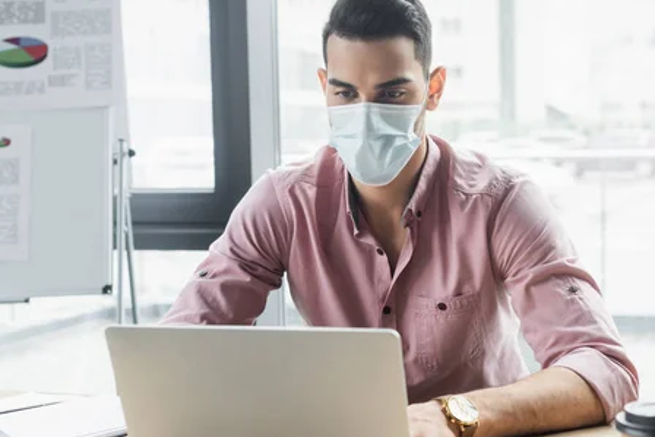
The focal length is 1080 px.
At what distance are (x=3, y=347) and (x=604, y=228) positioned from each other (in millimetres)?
1675

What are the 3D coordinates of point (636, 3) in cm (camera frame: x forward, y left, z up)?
(247, -72, 50)

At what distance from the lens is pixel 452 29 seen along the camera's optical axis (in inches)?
104

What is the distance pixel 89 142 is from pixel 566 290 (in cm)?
125

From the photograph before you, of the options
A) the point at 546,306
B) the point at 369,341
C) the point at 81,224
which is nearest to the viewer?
the point at 369,341

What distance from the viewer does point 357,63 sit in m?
1.85

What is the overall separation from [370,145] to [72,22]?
979 mm

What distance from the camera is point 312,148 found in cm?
280

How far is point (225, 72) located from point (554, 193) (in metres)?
0.87

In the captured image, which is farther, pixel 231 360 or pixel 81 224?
pixel 81 224

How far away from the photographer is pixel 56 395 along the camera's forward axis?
5.89ft

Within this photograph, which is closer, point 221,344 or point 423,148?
point 221,344

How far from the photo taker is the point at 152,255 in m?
2.85

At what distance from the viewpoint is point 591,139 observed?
253 centimetres

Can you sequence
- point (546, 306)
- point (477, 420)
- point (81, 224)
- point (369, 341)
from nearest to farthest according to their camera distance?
point (369, 341) < point (477, 420) < point (546, 306) < point (81, 224)

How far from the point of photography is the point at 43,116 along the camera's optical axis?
2.51 meters

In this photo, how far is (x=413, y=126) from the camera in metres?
1.89

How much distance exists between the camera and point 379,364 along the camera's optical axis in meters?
1.10

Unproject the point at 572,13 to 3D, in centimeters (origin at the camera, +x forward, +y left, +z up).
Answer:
(253, -58, 48)

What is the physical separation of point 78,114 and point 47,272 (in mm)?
366

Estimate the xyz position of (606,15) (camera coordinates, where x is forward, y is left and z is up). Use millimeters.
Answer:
(2498, -652, 476)

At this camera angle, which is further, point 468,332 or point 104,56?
point 104,56

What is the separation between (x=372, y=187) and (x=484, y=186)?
0.20 m
